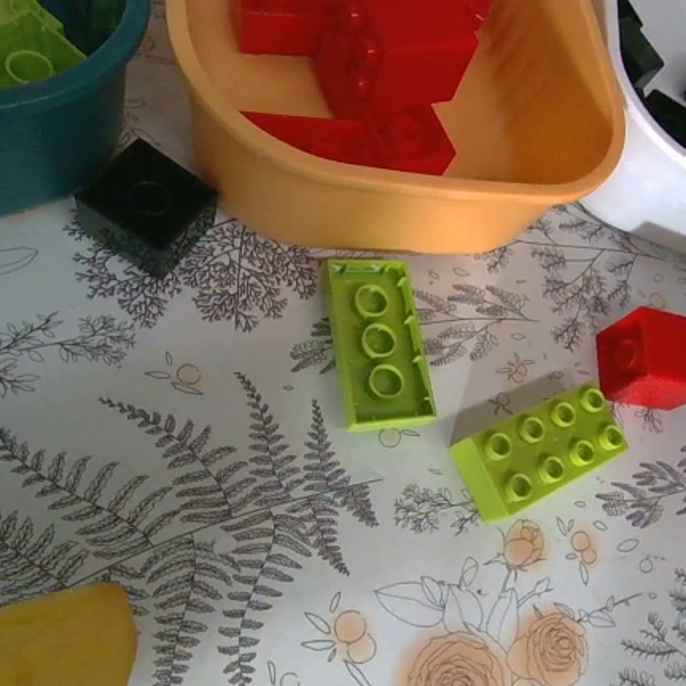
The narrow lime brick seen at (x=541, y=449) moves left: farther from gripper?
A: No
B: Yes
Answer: A
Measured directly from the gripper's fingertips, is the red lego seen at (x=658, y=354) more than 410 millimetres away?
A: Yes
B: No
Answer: B
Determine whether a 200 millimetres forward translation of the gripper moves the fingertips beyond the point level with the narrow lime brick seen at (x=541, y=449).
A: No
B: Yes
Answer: B
